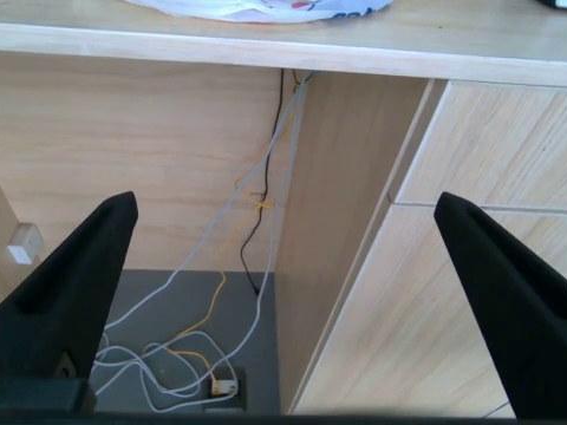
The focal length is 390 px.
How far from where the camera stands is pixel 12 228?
1022mm

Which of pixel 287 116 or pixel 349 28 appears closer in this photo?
pixel 349 28

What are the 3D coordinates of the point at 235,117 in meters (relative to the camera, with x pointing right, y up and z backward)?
(-0.102, 0.205, -0.868)

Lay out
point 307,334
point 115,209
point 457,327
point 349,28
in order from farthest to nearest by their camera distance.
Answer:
point 307,334 → point 457,327 → point 349,28 → point 115,209

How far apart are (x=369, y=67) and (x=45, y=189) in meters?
0.98

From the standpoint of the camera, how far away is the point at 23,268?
3.538 ft

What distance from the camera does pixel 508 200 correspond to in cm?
37.5

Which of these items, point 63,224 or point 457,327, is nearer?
point 457,327

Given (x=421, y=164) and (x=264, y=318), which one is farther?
(x=264, y=318)

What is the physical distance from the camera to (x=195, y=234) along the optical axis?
1129 mm

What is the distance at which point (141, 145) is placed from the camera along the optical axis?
2.990 feet

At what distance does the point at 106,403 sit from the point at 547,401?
3.717 feet

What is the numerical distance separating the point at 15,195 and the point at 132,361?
0.53 meters

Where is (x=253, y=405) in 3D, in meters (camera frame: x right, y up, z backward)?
(-0.077, -0.503, -1.031)

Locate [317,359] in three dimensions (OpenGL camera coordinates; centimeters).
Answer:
(5.5, -23.9, -64.9)

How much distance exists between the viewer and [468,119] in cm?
30.7

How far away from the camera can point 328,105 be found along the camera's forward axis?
62.8 cm

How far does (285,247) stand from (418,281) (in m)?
0.56

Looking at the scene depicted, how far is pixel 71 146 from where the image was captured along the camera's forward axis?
0.90 metres

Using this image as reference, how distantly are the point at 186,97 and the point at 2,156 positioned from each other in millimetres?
477

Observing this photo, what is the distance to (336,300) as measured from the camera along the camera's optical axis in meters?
0.54

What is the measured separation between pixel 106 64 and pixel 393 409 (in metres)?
0.91

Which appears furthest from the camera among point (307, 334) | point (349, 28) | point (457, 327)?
point (307, 334)
